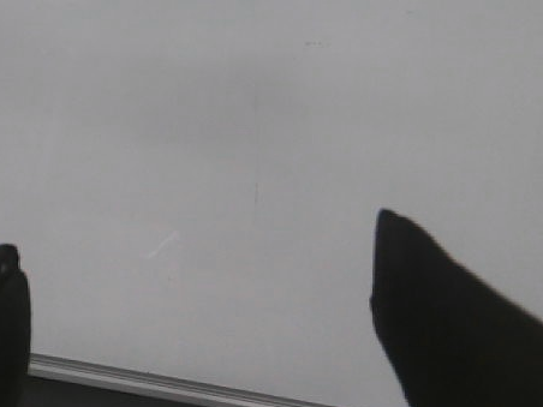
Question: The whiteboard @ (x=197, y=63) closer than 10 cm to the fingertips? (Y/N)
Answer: N

